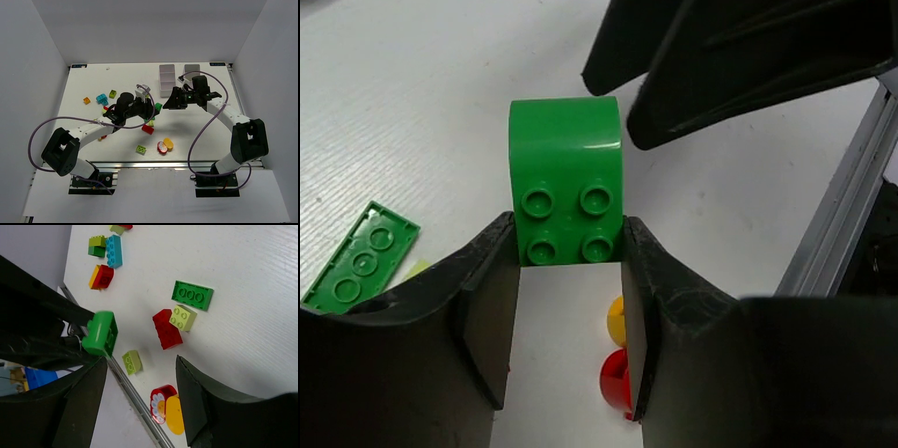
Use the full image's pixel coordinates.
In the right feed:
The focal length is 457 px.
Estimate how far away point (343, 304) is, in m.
0.244
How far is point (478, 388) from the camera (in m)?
0.090
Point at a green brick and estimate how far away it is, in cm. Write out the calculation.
Location: (568, 170)
Edges: (564, 99), (570, 264)
Apparent size = sqrt((570 - 564)^2 + (264 - 99)^2) = 165 px
Actual size ≈ 5.0 cm
Distance from the camera = focal length * actual size / apparent size = 457 * 5.0 / 165 = 13.8 cm
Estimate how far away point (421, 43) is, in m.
0.311
